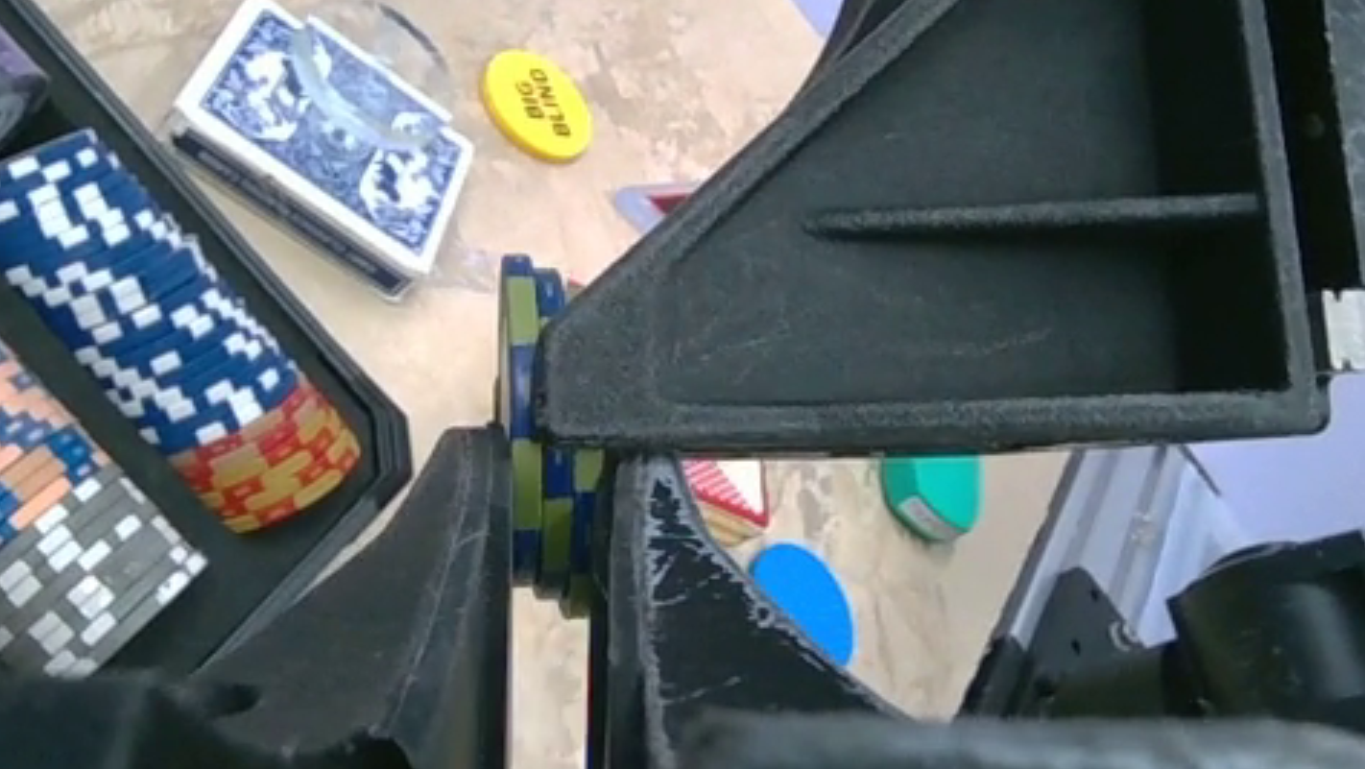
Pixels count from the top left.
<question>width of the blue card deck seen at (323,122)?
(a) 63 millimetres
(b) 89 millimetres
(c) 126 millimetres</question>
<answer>b</answer>
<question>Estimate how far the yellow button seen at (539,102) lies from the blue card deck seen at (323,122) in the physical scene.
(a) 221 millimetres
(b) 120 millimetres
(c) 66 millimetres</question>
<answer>b</answer>
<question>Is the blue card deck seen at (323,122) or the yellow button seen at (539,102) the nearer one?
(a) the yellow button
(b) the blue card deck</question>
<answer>b</answer>
